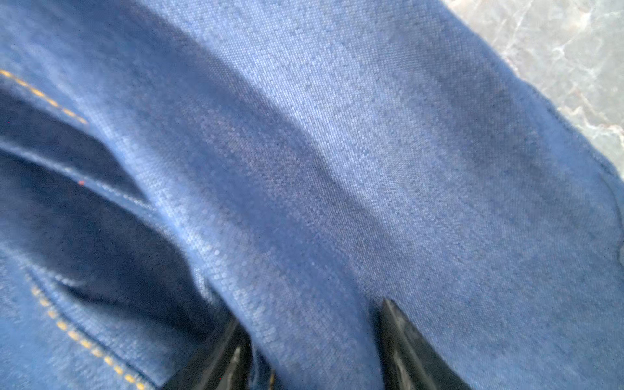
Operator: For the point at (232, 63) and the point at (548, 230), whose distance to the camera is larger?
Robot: The point at (548, 230).
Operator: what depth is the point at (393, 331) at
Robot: 0.078 meters.
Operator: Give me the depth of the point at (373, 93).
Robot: 0.087 meters.
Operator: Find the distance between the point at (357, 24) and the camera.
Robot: 0.082 meters.
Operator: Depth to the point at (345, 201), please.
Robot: 0.092 meters.
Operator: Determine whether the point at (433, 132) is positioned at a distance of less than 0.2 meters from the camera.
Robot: Yes.
